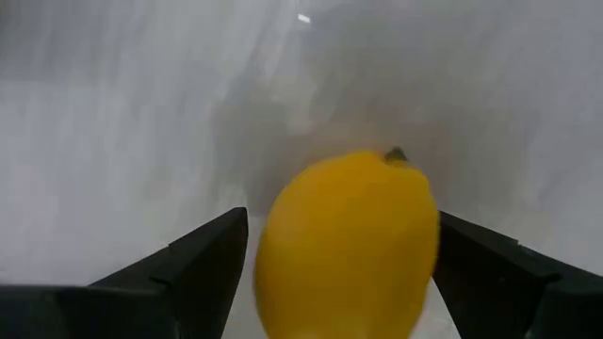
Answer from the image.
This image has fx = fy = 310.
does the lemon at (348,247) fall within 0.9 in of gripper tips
no

